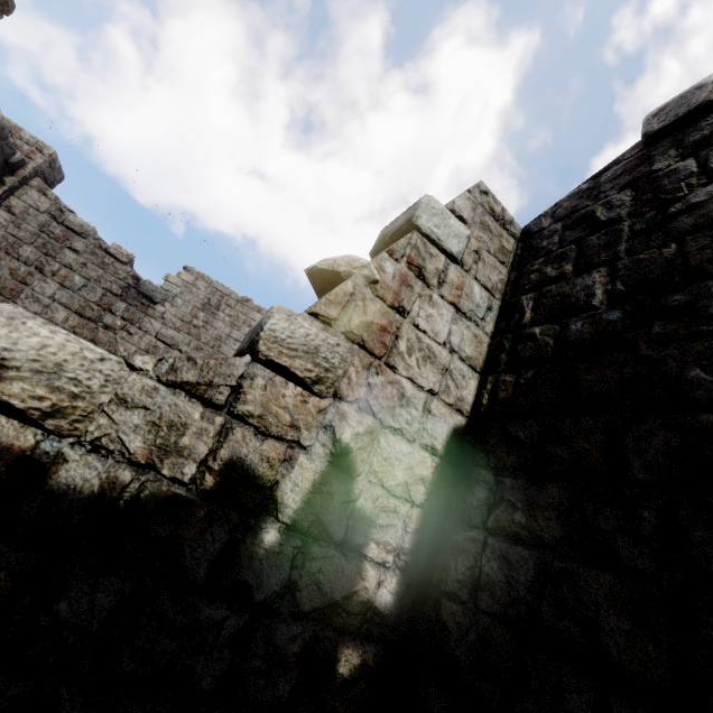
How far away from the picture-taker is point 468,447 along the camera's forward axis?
3208 millimetres

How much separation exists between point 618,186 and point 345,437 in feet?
11.7

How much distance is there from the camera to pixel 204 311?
1601 cm

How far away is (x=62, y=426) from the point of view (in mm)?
1827

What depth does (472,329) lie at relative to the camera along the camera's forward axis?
3.66m

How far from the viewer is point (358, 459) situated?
2.72 metres

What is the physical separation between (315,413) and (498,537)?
5.11 feet

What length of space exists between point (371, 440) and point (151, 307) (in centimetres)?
1010

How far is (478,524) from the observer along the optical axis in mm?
2706

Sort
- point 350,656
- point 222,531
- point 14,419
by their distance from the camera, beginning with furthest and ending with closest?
point 350,656, point 222,531, point 14,419

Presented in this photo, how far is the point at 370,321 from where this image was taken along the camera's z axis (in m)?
3.02

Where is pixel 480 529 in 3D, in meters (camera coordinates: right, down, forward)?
(0.92, 1.29, 2.67)

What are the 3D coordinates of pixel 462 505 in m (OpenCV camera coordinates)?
(0.86, 1.21, 2.92)

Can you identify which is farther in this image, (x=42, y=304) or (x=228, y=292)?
(x=228, y=292)

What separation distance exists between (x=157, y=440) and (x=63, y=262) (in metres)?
10.6

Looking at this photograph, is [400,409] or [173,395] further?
[400,409]

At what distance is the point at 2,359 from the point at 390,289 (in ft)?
8.40

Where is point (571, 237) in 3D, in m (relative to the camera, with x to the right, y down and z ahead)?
(2.18, -1.21, 3.63)

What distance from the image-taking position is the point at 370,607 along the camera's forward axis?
8.40 ft

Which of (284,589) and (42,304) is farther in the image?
(42,304)

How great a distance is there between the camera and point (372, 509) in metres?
2.71

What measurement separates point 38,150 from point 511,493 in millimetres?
13748

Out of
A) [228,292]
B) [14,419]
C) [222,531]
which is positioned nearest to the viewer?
[14,419]
